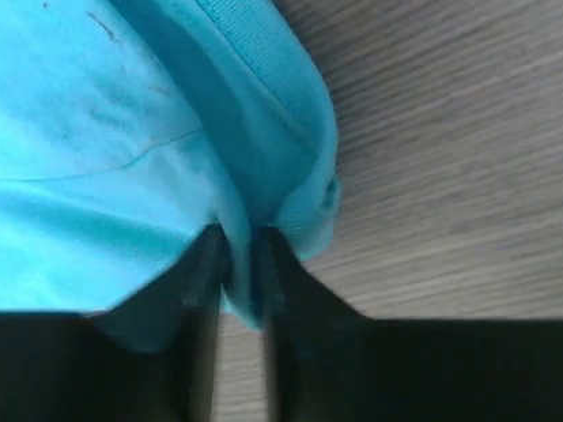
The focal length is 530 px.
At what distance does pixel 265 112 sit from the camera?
0.449 feet

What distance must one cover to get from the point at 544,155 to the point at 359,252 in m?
0.055

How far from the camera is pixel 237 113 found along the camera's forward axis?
0.139 metres

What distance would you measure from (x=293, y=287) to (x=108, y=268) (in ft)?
0.338

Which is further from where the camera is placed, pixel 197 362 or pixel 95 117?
pixel 95 117

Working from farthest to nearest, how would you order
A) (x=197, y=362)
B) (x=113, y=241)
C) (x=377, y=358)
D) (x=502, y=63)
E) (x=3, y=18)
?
(x=113, y=241) > (x=3, y=18) > (x=502, y=63) > (x=197, y=362) > (x=377, y=358)

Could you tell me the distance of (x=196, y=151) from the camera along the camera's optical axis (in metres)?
0.147

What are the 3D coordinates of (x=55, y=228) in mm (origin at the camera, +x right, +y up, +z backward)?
(-77, -6, -177)

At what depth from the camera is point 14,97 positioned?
0.154 metres

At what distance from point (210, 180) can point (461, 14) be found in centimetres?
7.5

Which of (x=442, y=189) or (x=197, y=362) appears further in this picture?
(x=442, y=189)

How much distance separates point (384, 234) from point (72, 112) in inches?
3.79

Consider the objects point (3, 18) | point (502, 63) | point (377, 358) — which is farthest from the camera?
point (3, 18)

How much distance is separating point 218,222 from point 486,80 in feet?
0.257

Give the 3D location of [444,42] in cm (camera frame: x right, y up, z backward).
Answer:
(3.7, 3.8, -12.1)

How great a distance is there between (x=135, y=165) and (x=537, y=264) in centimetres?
11.4

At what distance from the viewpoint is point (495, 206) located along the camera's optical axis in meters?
0.138

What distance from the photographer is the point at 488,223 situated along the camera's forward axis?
141mm

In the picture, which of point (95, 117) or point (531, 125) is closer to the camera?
point (531, 125)

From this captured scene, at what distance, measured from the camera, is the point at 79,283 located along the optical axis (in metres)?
0.190

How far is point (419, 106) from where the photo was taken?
130mm

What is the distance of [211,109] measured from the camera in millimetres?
141

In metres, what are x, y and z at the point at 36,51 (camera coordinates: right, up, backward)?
(-0.070, 0.045, -0.144)
